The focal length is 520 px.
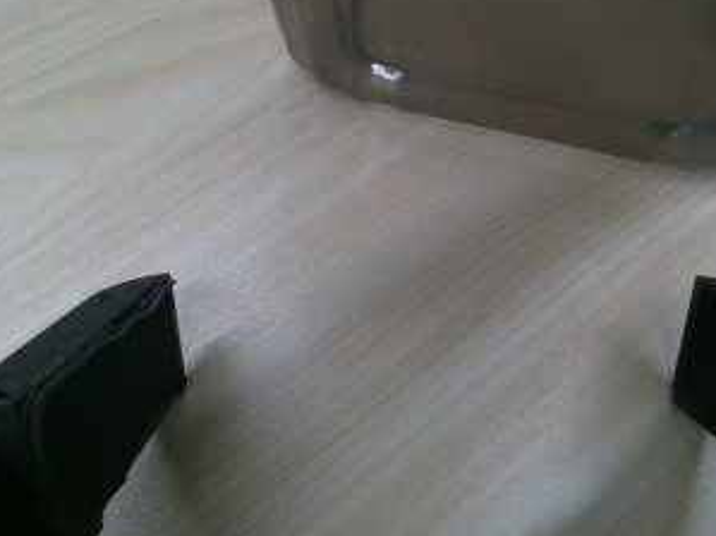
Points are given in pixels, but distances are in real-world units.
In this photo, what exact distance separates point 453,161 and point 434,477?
69 millimetres

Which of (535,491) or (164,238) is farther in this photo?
(164,238)

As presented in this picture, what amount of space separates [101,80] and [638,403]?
0.145 meters

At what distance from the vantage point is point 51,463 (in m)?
0.058

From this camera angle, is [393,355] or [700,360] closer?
[700,360]

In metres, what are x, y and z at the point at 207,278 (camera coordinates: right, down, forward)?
(-0.031, 0.002, 0.110)

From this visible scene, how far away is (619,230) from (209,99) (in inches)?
4.03

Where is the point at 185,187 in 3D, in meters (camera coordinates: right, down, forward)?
(-0.039, -0.018, 0.120)

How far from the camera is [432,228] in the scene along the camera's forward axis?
4.48 inches

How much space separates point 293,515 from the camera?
91mm

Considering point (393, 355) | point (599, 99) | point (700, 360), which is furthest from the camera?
point (599, 99)

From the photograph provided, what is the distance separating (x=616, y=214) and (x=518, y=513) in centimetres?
6.7

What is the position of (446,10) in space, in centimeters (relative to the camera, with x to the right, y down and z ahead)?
(2.4, -7.1, 14.2)

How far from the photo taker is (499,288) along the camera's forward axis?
107mm

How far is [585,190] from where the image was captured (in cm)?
11.7

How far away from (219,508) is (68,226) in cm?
7.0

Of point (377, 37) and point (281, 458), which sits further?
point (377, 37)

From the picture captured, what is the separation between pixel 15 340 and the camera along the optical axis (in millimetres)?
106

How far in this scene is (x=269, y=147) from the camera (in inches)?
4.90

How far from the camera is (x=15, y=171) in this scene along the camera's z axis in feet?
0.408

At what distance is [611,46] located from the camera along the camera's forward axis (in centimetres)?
13.4

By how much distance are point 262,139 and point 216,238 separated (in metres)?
0.028

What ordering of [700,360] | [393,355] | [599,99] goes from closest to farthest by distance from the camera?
[700,360]
[393,355]
[599,99]
